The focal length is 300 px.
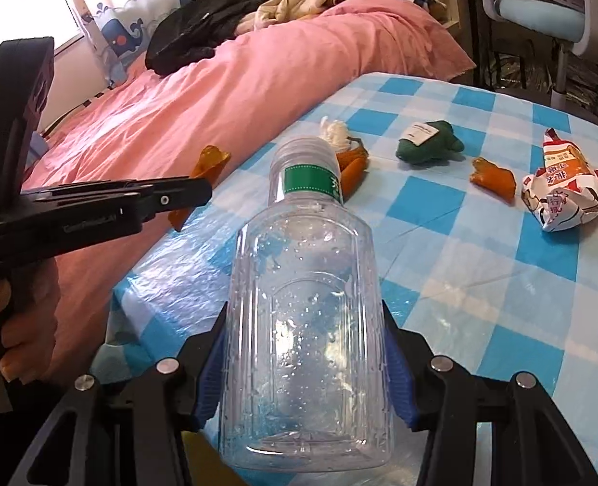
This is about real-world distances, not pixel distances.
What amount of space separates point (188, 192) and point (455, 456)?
180 mm

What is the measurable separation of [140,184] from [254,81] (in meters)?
0.323

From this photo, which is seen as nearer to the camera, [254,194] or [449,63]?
[254,194]

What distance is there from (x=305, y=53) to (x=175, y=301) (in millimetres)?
447

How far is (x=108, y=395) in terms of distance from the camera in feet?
0.215

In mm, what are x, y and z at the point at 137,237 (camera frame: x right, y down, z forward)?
(-176, -5, 290)

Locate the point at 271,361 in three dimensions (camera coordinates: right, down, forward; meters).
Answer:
(-0.009, 0.039, 0.092)

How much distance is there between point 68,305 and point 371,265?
328 mm

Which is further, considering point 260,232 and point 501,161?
point 501,161

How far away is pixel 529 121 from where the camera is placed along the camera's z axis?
25.9cm

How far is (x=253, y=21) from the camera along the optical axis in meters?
0.764

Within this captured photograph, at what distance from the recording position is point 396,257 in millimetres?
209

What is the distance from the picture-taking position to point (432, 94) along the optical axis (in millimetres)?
343

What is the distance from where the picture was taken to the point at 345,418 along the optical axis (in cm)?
8.1

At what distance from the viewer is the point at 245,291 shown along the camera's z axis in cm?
10.9

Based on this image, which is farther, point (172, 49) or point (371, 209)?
point (172, 49)

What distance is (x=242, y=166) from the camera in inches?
13.47
